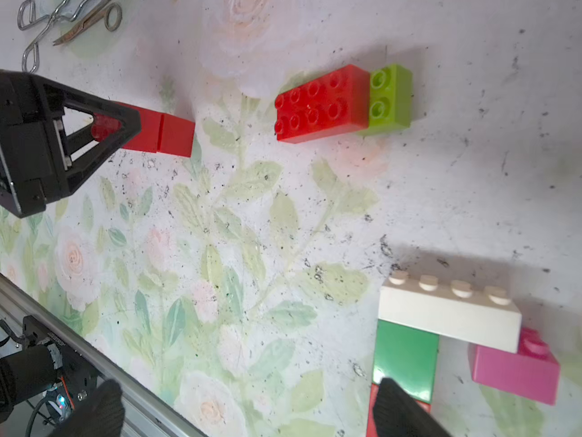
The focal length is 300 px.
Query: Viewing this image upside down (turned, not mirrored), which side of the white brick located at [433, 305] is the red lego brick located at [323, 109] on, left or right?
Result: right
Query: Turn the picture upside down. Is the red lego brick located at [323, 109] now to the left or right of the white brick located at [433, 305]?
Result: right
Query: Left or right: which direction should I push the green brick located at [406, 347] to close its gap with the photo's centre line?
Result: left
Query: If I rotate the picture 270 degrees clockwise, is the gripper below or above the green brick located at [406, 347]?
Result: below
